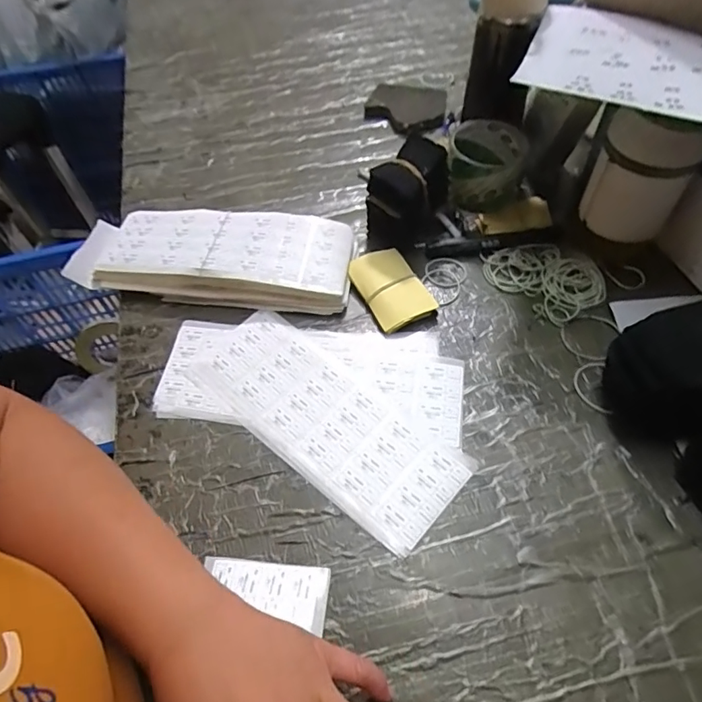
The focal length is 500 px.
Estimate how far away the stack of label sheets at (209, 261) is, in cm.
53.6
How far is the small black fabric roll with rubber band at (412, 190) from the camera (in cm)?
52.6
